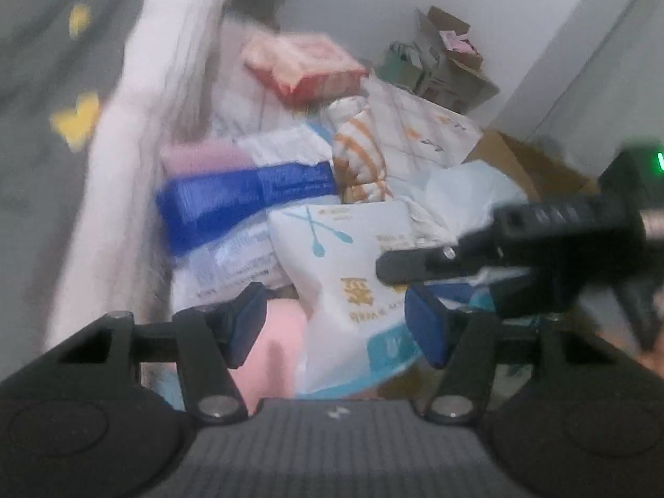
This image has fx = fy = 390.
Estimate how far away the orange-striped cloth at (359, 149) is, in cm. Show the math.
Real span ≈ 3.9 cm
Edge pixels: (333, 155), (379, 146)
Span in the image = √((379 - 333)² + (155 - 146)²) = 47 px
Depth = focal length · real span / span in the image = 390 · 3.9 / 47 = 32.4 cm
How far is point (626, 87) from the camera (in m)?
1.319
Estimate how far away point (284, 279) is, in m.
0.238
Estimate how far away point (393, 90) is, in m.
0.729
